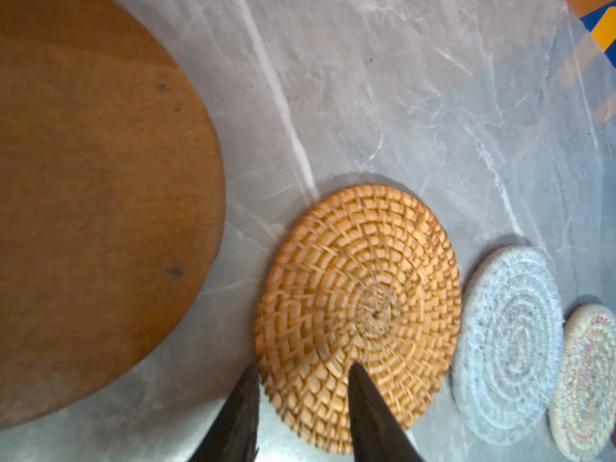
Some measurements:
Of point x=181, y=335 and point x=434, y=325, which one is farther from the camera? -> point x=434, y=325
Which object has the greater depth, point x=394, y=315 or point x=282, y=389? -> point x=394, y=315
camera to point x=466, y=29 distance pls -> about 0.145 meters
